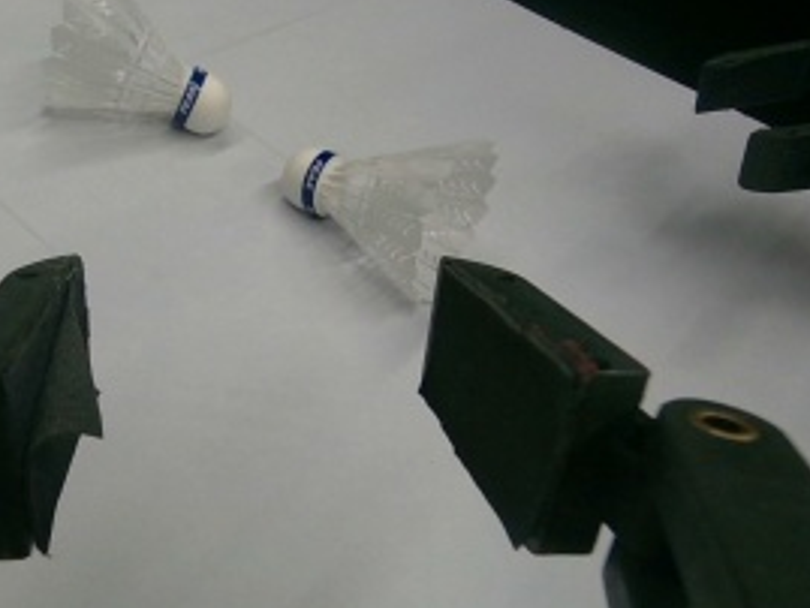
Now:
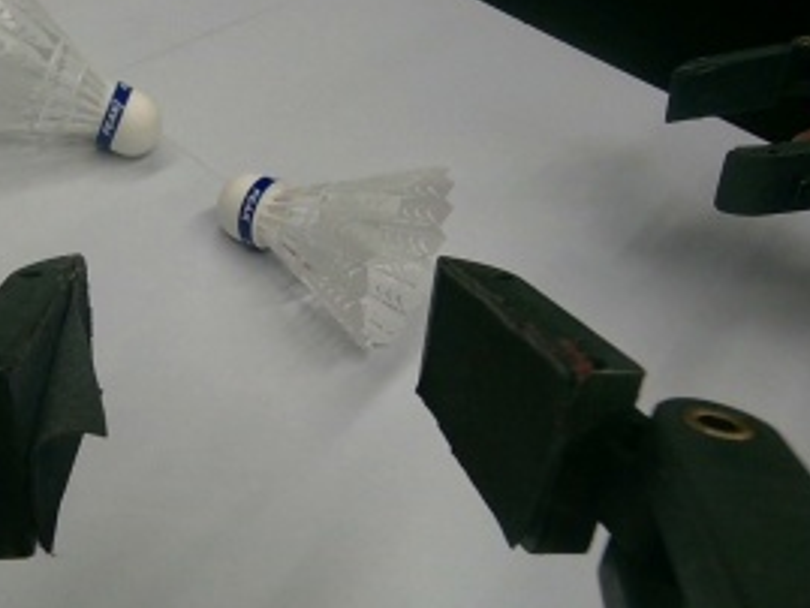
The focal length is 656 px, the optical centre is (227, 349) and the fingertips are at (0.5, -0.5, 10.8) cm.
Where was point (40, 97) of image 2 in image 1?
[126, 78]
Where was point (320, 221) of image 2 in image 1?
[378, 186]
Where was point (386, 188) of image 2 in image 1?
[439, 155]
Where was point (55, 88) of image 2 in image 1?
[140, 71]
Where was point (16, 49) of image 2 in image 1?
[111, 34]
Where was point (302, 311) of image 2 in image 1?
[357, 271]
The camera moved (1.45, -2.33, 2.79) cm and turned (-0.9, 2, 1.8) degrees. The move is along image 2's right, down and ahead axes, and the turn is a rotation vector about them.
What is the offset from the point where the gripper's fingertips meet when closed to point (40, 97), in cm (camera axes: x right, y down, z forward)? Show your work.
In image 1: (126, 78)
Lens distortion: small
Without the rotation = (126, 78) rotated by (0.9, -2, -1.8) degrees = (93, 68)
Disparity in x = 93 − 40 = 53 px
Pixels from centre = 93 − 227 = -134 px
Depth = (focal length × move right − pixels from centre × move ahead) ÷ disparity = (656 × 1.45 − (-134) × 2.79) ÷ 53 = (951.2 − (-373.86)) ÷ 53 = 1325.06 ÷ 53 = 25.0 cm
Right of the camera = (x − centre x) × depth ÷ focal length = (40 − 227) × 25.0 ÷ 656 = -7.1 cm
Down from the camera = (y − centre y) × depth ÷ focal length = (97 − 349) × 25.0 ÷ 656 = -9.6 cm
From the fingertips = (right, down, depth) − fingertips = (-7.1, -9.6, 25.0) − (0.5, -0.5, 10.8) = (-7.6, -9.1, 14.2) cm
Between the fingers? no
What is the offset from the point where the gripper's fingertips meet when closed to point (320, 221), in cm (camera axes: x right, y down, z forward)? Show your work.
In image 1: (378, 186)
Lens distortion: small
Without the rotation = (378, 186) rotated by (0.9, -2, -1.8) degrees = (349, 172)
Disparity in y = 172 − 221 = -49 px
Pixels from centre = 172 − 349 = -177 px
Depth = (focal length × move down − pixels from centre × move ahead) ÷ disparity = (656 × (-2.33) − (-177) × 2.79) ÷ (-49) = (-1528.48 − (-493.83)) ÷ (-49) = -1034.65 ÷ (-49) = 21.1 cm
Right of the camera = (x − centre x) × depth ÷ focal length = (320 − 227) × 21.1 ÷ 656 = 3.0 cm
Down from the camera = (y − centre y) × depth ÷ focal length = (221 − 349) × 21.1 ÷ 656 = -4.1 cm
From the fingertips = (right, down, depth) − fingertips = (3.0, -4.1, 21.1) − (0.5, -0.5, 10.8) = (2.5, -3.6, 10.3) cm
Between the fingers? no
